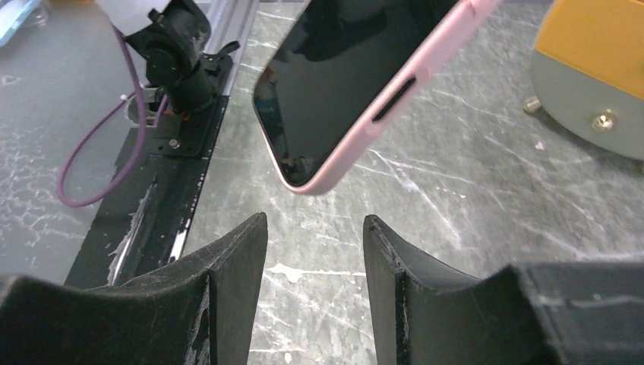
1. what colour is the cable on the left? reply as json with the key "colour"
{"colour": "purple"}
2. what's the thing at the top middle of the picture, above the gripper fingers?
it looks like a smartphone with a dark screen.
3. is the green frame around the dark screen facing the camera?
the frame is pink, not green
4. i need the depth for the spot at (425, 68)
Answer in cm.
10.1
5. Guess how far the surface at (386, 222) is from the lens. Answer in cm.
38.2
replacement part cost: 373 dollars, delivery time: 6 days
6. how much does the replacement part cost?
373 dollars
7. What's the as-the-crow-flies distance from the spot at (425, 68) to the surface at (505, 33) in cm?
56.2
